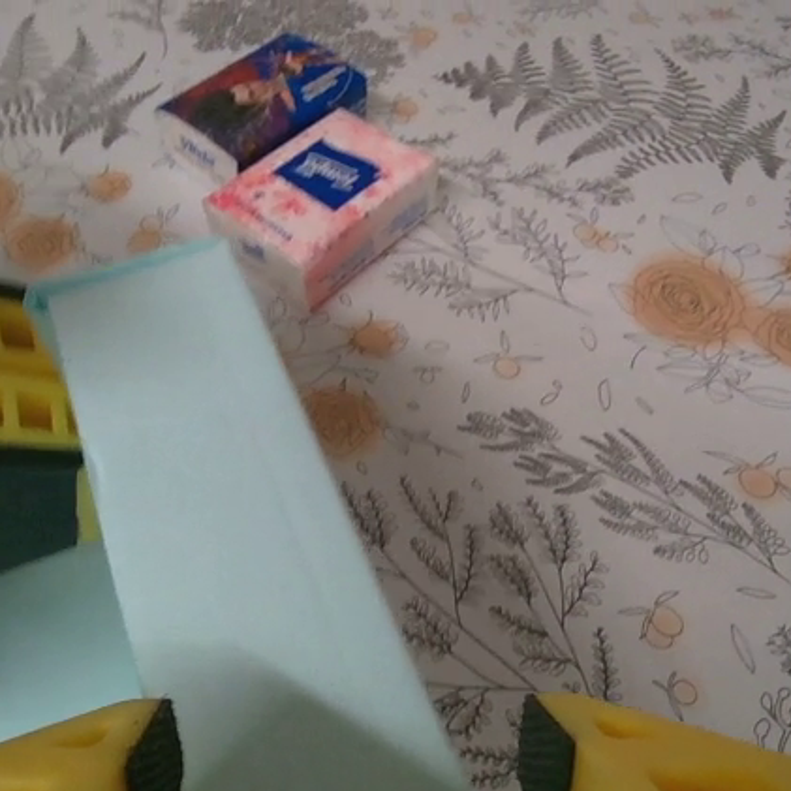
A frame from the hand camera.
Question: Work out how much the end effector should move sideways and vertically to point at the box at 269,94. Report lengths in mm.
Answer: left 29, then up 77

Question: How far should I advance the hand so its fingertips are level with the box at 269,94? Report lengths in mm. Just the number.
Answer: 258

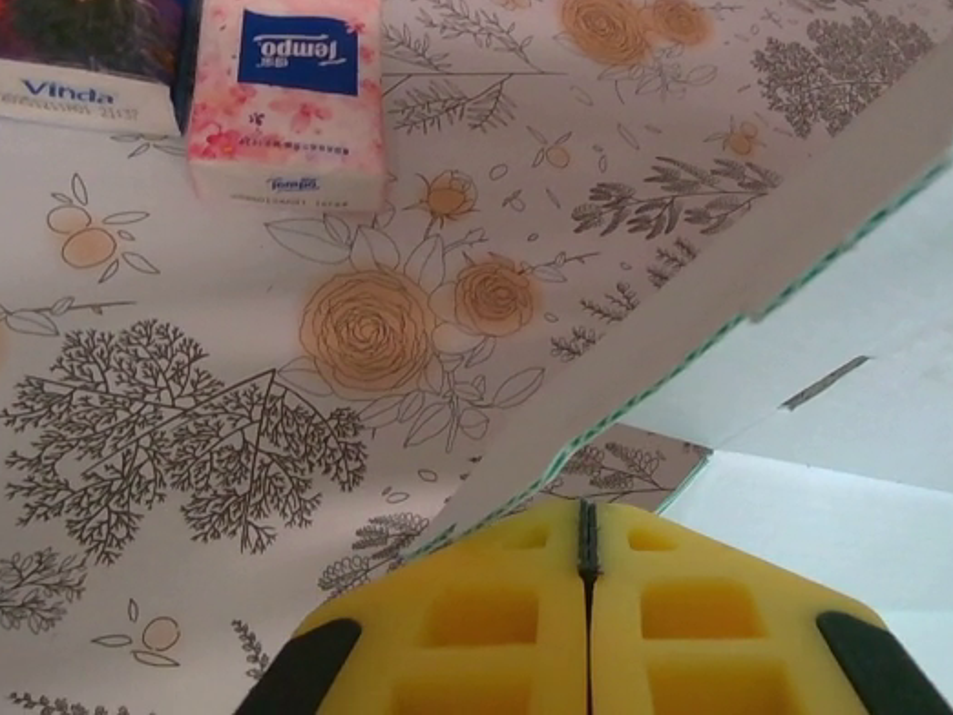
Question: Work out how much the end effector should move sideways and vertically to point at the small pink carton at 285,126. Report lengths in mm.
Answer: left 83, then up 23

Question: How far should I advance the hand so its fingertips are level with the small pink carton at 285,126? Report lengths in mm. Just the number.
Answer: 127

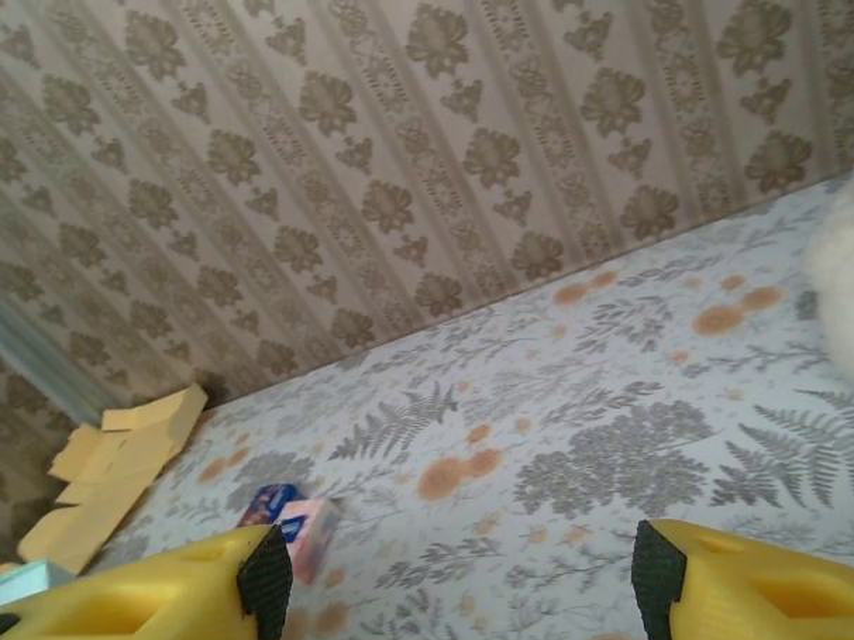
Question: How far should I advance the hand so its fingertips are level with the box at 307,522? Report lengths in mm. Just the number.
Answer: 302

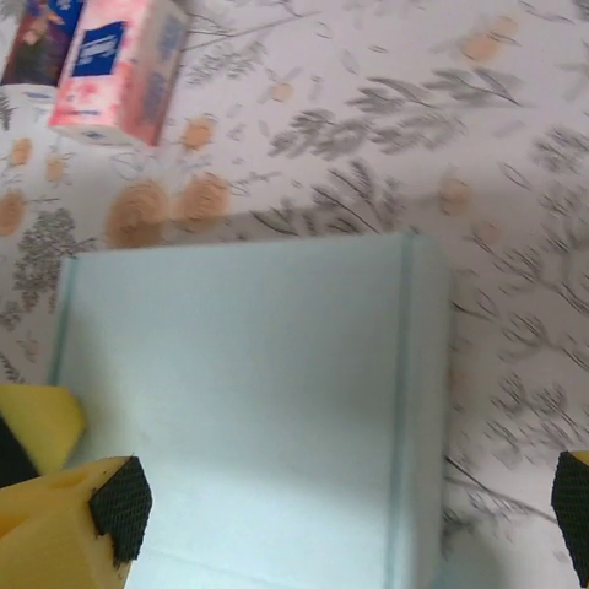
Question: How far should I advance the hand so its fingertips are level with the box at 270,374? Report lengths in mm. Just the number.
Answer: 55

